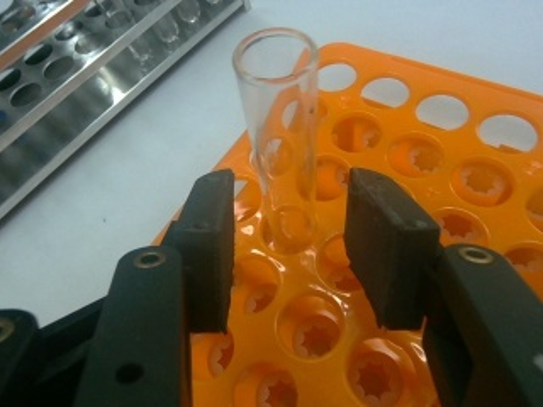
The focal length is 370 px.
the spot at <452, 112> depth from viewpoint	14.0 cm
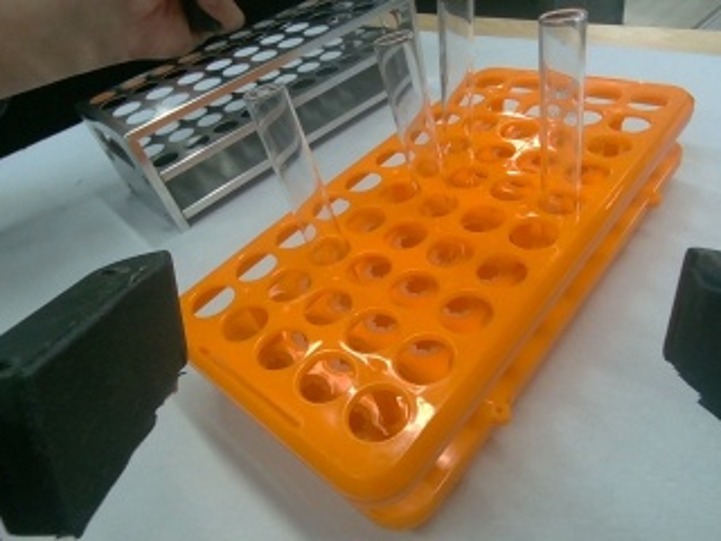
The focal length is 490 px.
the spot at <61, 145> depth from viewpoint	51.1 cm
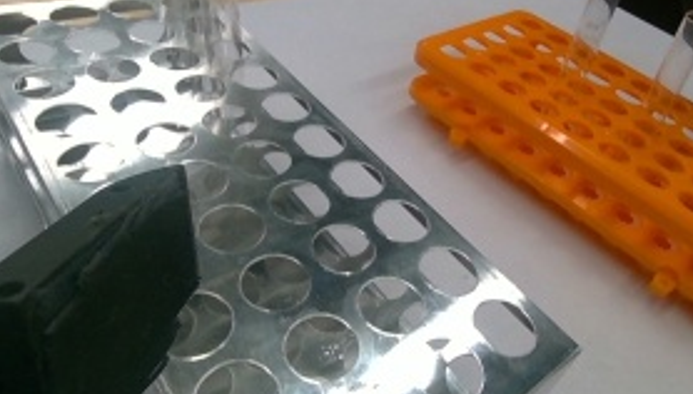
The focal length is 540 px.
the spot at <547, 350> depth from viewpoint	15.0 cm
